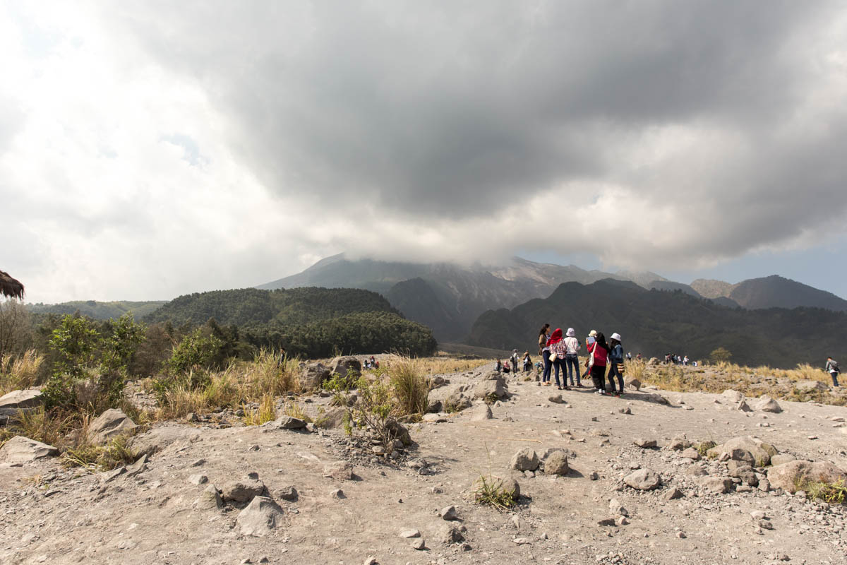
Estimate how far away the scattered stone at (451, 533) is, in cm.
356.6
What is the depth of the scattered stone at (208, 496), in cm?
384.8
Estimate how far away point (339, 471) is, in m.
4.83
